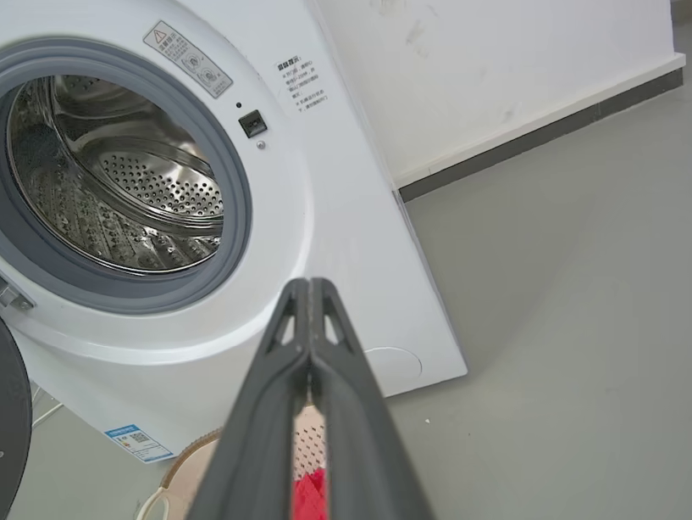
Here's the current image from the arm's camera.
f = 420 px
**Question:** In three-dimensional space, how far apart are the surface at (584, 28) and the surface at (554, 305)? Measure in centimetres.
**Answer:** ~61.5 cm

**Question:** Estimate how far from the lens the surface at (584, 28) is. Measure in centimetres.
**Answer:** ~92.4 cm

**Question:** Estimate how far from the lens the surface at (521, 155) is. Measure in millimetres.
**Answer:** ~1071 mm

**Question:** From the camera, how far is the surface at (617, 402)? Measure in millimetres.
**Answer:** ~562 mm

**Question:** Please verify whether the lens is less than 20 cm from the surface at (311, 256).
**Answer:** nope

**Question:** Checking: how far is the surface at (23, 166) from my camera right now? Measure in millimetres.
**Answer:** ~509 mm

